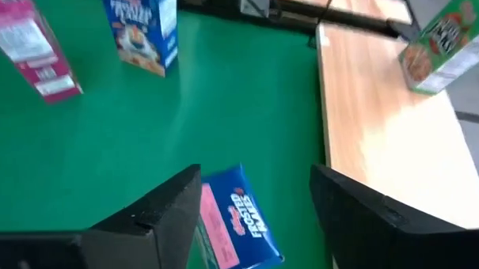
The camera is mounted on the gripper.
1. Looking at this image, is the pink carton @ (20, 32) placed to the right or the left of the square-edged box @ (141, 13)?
left
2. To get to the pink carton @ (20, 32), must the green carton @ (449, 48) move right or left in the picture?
left
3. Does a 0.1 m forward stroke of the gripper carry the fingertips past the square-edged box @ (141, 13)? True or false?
False.
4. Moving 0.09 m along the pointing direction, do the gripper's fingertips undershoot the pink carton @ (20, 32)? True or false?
True.
